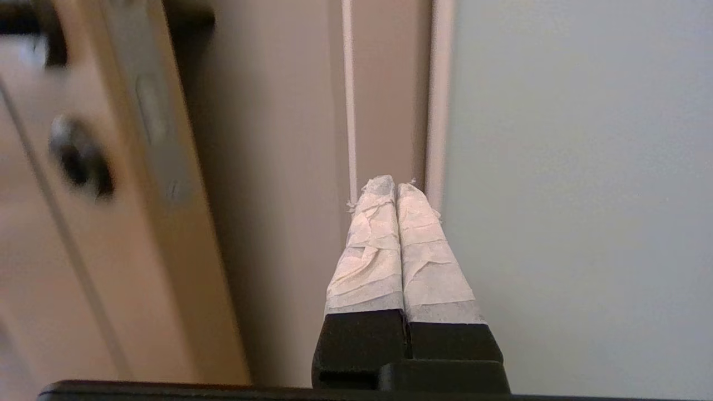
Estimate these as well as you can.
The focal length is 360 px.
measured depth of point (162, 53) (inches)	8.2
